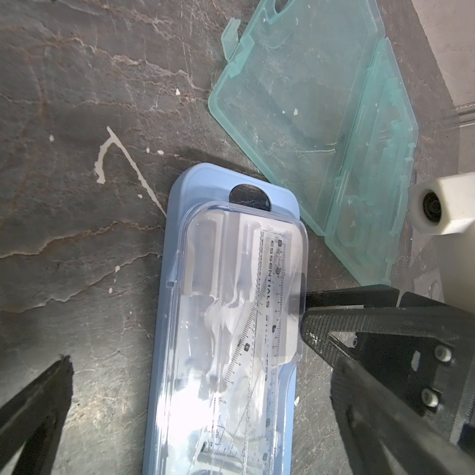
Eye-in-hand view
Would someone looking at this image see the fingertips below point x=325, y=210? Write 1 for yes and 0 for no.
1

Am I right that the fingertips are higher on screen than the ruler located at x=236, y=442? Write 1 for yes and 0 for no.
1

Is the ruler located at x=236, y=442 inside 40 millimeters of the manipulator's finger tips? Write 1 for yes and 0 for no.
0

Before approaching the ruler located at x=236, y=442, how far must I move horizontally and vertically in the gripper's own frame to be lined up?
right: 19 millimeters, down: 84 millimeters

